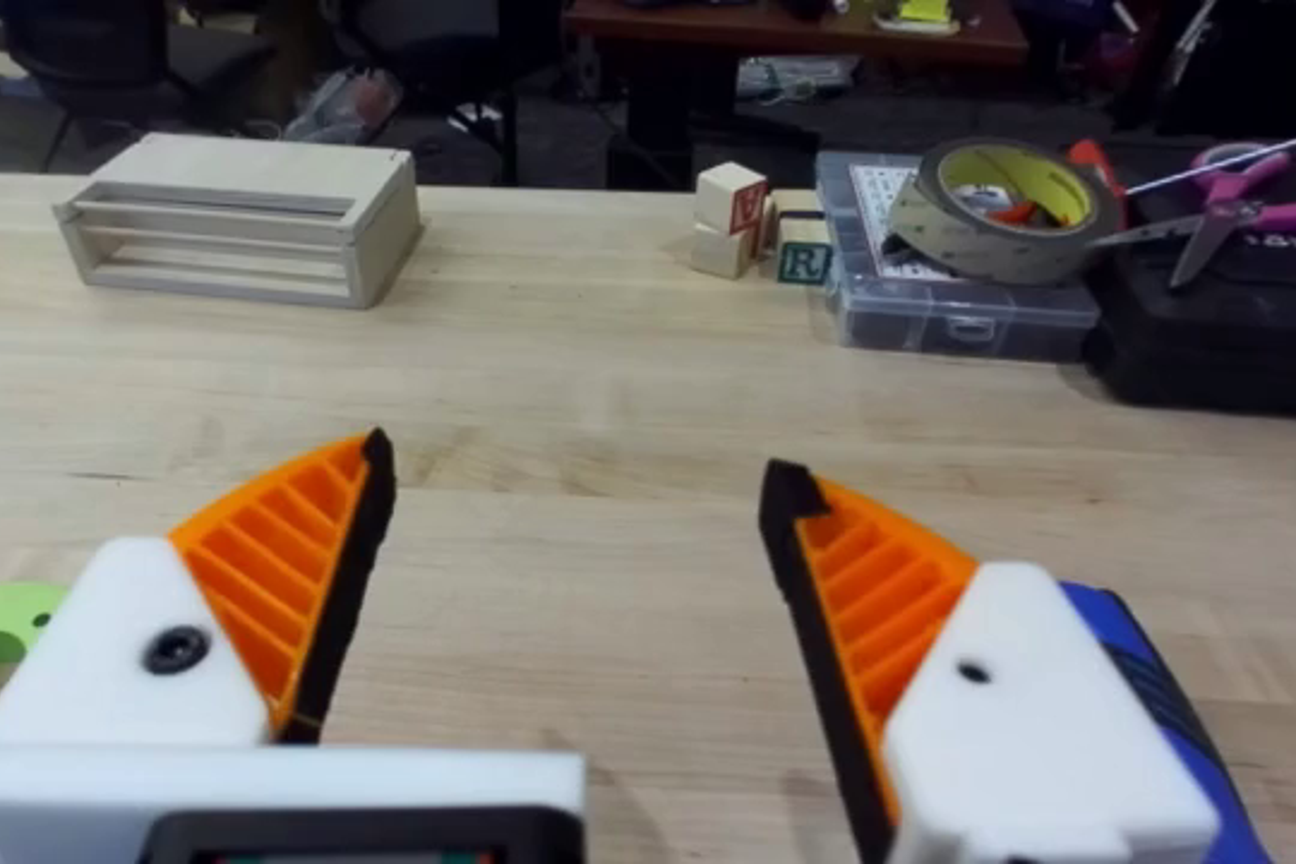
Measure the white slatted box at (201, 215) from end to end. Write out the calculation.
True size ≈ 20.7 cm
Edge pixels: (58, 205), (417, 232)
Apparent size = sqrt((417 - 58)^2 + (232 - 205)^2) = 360 px
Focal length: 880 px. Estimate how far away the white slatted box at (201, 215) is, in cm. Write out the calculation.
Distance from the camera = focal length * true size / apparent size = 880 * 20.7 / 360 = 50.6 cm
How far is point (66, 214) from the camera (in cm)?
51.0
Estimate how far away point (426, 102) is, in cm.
306.2
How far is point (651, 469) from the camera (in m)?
0.414
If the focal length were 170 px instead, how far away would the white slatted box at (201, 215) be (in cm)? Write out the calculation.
Distance from the camera = focal length * true size / apparent size = 170 * 20.7 / 360 = 9.8 cm
